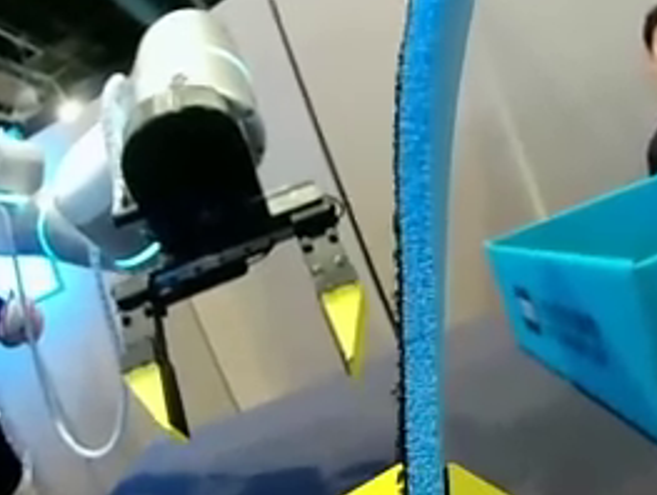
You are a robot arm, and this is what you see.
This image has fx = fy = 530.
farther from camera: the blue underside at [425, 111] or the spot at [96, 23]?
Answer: That's the spot at [96, 23].
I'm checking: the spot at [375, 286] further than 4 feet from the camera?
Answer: yes
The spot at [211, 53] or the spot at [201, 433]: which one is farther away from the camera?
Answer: The spot at [201, 433] is more distant.
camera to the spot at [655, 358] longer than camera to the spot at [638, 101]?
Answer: no
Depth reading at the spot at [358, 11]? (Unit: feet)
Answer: It's roughly 5.5 feet from the lens.
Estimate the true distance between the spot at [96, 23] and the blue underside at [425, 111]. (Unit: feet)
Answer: Looks like 22.0 feet.
